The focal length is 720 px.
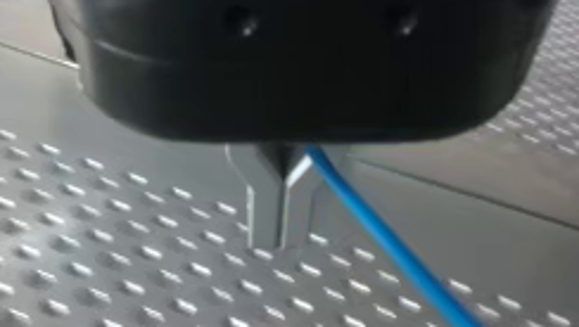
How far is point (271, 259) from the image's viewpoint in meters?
0.285

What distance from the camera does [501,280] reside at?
0.309m

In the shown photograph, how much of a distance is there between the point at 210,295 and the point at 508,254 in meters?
0.140

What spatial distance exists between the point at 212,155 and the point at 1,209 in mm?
100

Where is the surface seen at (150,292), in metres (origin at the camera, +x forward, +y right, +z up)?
(0.254, -0.050, -0.047)

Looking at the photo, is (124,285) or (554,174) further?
(554,174)

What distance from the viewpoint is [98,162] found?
0.306 metres

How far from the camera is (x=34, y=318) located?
23.2 centimetres

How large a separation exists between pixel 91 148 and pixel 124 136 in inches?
0.73

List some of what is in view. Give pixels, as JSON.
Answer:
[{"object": "blue cable", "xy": [454, 323]}]

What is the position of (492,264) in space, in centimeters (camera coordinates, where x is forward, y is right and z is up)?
(31.7, 8.6, -4.3)

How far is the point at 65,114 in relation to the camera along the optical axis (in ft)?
1.073

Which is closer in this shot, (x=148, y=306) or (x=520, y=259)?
(x=148, y=306)

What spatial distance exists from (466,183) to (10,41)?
0.791 ft

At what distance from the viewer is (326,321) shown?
10.45 inches

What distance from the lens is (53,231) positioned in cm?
26.6

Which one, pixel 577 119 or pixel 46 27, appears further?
pixel 577 119

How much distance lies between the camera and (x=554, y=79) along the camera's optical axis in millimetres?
486
